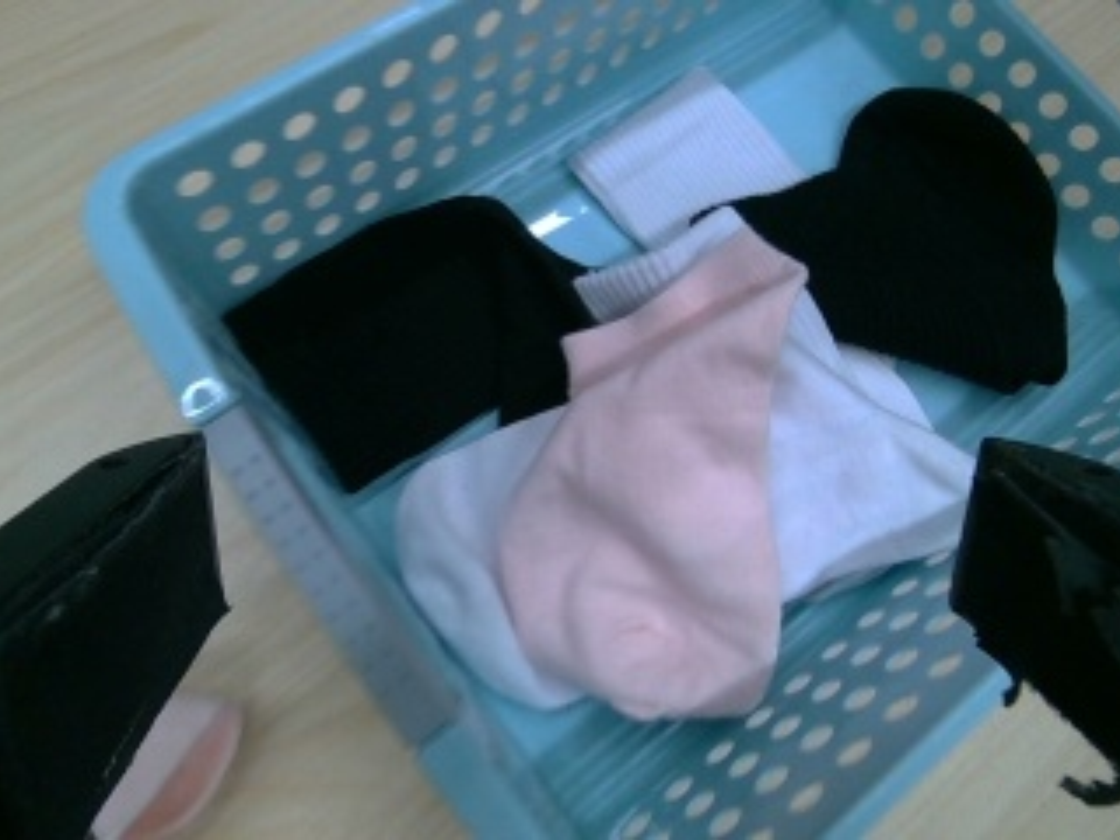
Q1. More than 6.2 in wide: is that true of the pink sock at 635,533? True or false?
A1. False

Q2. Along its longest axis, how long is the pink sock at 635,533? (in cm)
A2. 11.7 cm

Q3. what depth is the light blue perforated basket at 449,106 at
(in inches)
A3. 8.9 in

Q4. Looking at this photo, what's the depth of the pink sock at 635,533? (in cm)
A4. 20.8 cm

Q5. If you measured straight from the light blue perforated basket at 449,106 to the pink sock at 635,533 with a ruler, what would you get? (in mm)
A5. 137 mm

